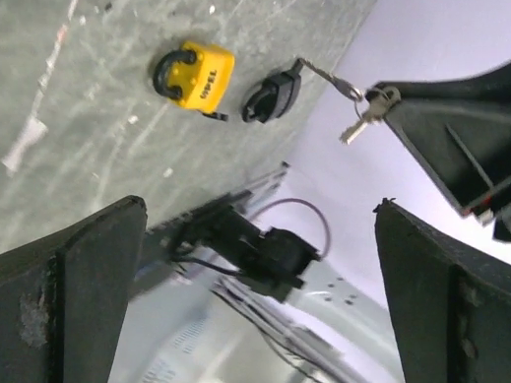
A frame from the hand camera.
Q1. If the end effector travels 6 centimetres straight along where it's pointed, does it stop short of the small key at pixel column 383, row 100?
(A) Yes
(B) No
A1. A

Q2. Do we move right or left to line up with the yellow OPEL padlock?
(A) right
(B) left
A2. B

Q3. Is the robot's tool lined up with the small key at pixel column 383, row 100, allowing 4 centimetres of error?
(A) Yes
(B) No
A3. B

